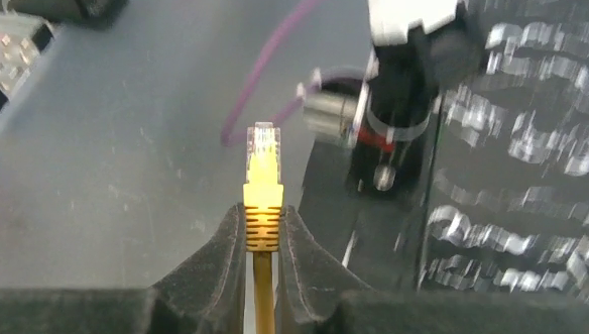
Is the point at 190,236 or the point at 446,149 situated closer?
the point at 190,236

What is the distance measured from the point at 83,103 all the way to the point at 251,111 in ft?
0.677

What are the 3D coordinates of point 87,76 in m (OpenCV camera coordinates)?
(-0.261, -0.114, 0.531)

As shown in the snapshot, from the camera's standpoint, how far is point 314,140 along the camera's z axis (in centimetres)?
47.4

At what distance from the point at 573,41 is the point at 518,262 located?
0.295m

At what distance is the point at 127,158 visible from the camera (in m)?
0.470

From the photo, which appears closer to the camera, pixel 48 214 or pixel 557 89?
pixel 48 214

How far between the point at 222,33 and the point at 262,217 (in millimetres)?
467

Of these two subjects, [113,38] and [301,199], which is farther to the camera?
[113,38]

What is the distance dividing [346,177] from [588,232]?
227 millimetres

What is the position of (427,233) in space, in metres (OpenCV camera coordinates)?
(0.125, 0.063, 0.422)

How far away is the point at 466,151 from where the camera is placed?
0.463 meters

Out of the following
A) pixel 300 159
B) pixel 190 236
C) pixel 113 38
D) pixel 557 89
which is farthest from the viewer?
pixel 113 38

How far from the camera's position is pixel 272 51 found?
1.769 ft

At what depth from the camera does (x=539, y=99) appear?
0.492m

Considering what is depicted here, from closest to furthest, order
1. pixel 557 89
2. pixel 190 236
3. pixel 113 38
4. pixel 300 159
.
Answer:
pixel 190 236 → pixel 300 159 → pixel 557 89 → pixel 113 38

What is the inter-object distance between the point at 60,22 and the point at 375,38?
45.0cm

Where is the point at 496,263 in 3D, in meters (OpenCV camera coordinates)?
(0.182, 0.087, 0.406)

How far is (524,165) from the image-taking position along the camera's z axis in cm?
45.3

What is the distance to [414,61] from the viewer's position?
0.348 meters

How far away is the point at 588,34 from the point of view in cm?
53.6

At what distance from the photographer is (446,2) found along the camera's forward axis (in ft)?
1.117

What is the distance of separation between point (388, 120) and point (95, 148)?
320mm
